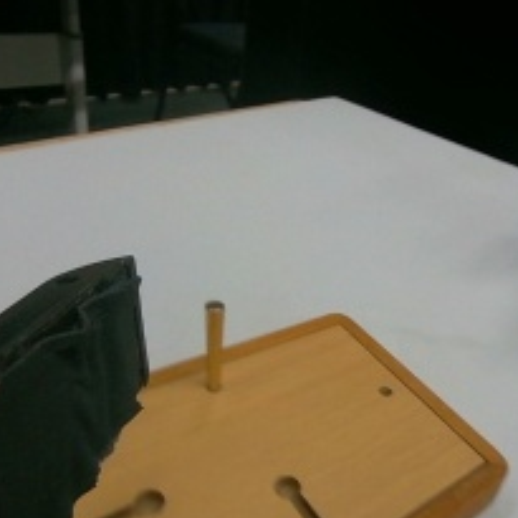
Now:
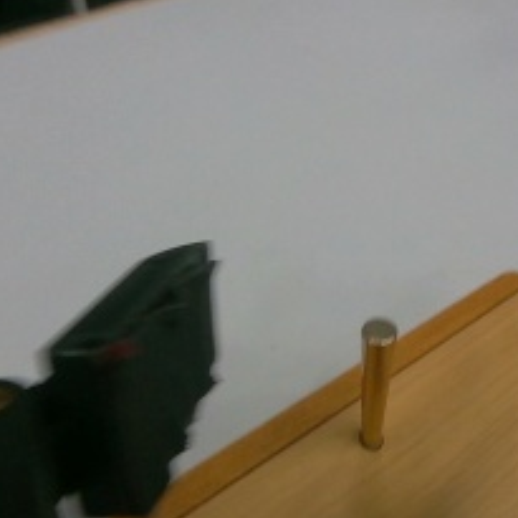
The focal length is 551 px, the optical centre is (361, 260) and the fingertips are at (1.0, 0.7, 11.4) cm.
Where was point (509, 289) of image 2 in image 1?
[331, 322]
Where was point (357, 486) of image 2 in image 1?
[196, 408]
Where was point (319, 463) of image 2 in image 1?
[177, 395]
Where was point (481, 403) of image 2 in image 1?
[290, 377]
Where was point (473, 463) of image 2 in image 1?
[274, 404]
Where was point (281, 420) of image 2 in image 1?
[160, 371]
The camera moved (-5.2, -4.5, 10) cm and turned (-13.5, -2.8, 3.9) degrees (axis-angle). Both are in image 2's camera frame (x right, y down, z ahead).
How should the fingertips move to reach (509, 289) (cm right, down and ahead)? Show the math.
In image 1: (331, 322)
Lens distortion: small
Corrected for the turn = (331, 322) rotated by (13.5, 2.8, -3.9) degrees = (358, 193)
Shift in x = 358 − 509 = -151 px
Pixels from centre = 358 − 361 = -3 px
Depth = (focal length × move right − pixels from centre × move ahead) ÷ shift = (551 × (-5.2) − (-3) × 10) ÷ (-151) = (-2865.2 − (-30)) ÷ (-151) = -2835.2 ÷ (-151) = 18.8 cm
Right of the camera = (x − centre x) × depth ÷ focal length = (509 − 361) × 18.8 ÷ 551 = 5.0 cm
Down from the camera = (y − centre y) × depth ÷ focal length = (289 − 260) × 18.8 ÷ 551 = 1.0 cm
Offset = (right, down, depth) − fingertips = (5.0, 1.0, 18.8) − (1.0, 0.7, 11.4) = (4.0, 0.3, 7.4) cm
Between the fingers? no
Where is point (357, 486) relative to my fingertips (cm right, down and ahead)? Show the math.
In image 1: (196, 408)
Lens distortion: small
Corrected for the turn = (196, 408) rotated by (13.5, 2.8, -3.9) degrees = (236, 283)
Shift in y = 283 − 486 = -203 px
Pixels from centre = 283 − 260 = 23 px
Depth = (focal length × move down − pixels from centre × move ahead) ÷ shift = (551 × (-4.5) − 23 × 10) ÷ (-203) = (-2479.5 − 230) ÷ (-203) = -2709.5 ÷ (-203) = 13.3 cm
Right of the camera = (x − centre x) × depth ÷ focal length = (357 − 361) × 13.3 ÷ 551 = -0.1 cm
Down from the camera = (y − centre y) × depth ÷ focal length = (486 − 260) × 13.3 ÷ 551 = 5.5 cm
Offset = (right, down, depth) − fingertips = (-0.1, 5.5, 13.3) − (1.0, 0.7, 11.4) = (-1.1, 4.8, 1.9) cm
Between the fingers? no
